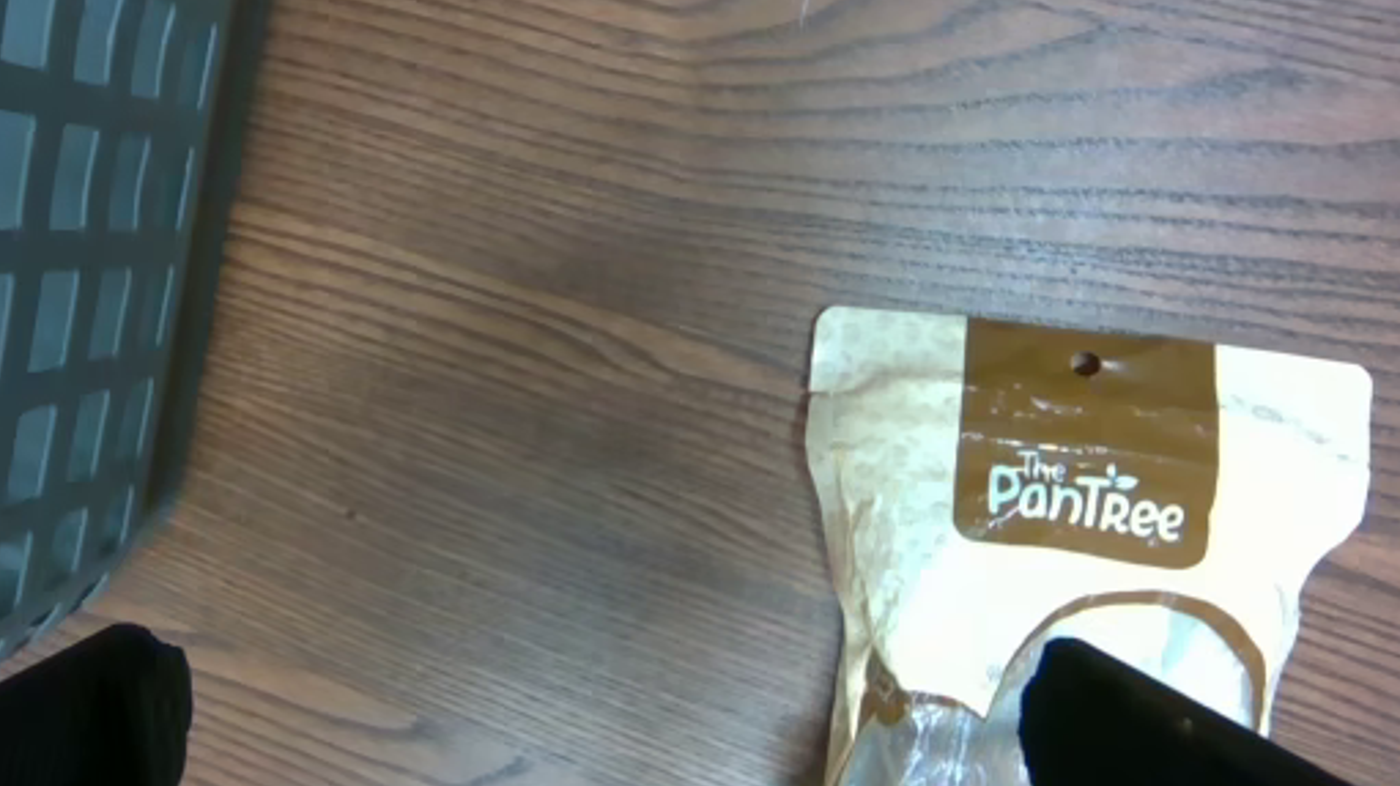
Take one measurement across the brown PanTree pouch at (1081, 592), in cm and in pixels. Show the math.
Physical span ≈ 13.1 cm
Endpoints: (834, 580), (1296, 604)
Span in pixels = √((1296 − 834)² + (604 − 580)²) = 463 px
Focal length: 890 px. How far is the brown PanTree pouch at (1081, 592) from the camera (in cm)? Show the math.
Distance from the camera = focal length × physical span ÷ span in pixels = 890 × 13.1 ÷ 463 = 25.2 cm
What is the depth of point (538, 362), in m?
0.30
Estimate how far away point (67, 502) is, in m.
0.25
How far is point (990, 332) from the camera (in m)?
0.26
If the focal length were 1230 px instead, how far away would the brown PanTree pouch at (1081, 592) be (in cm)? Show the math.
Distance from the camera = focal length × physical span ÷ span in pixels = 1230 × 13.1 ÷ 463 = 34.8 cm
